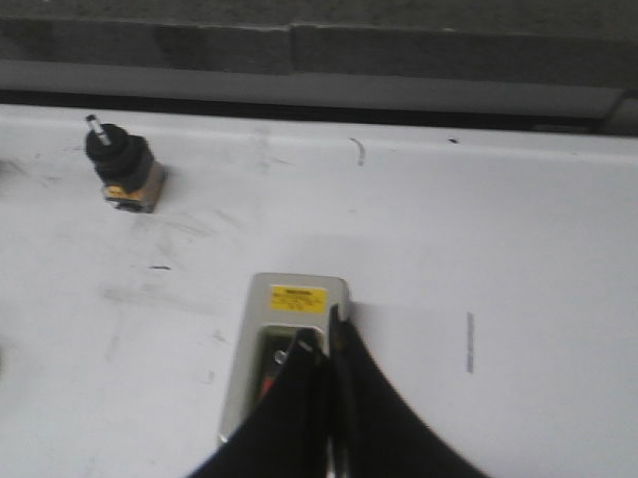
The spot at pixel column 275, row 274 sits 28 centimetres from the camera.
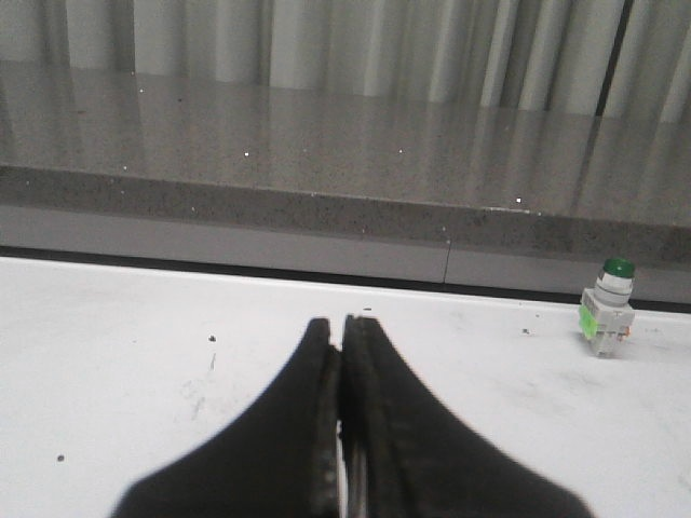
The spot at pixel column 208, row 179 sits 51 centimetres from the camera.
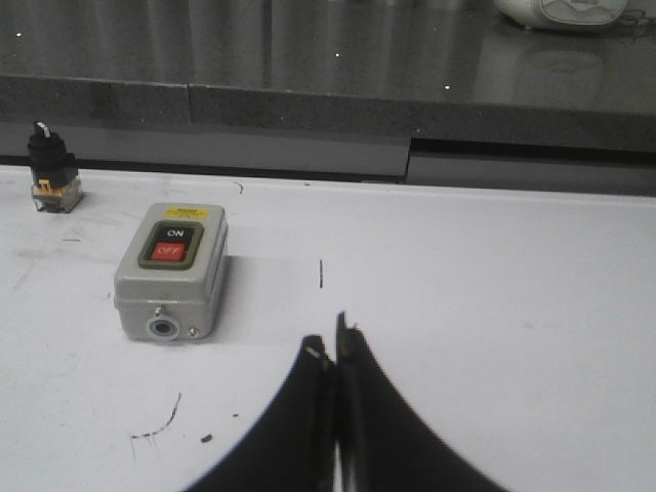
The spot at pixel column 108, row 310 sits 35 centimetres from the camera.
